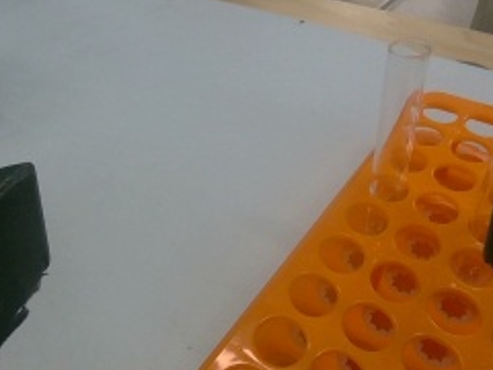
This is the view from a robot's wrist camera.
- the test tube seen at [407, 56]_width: 0.5 inches
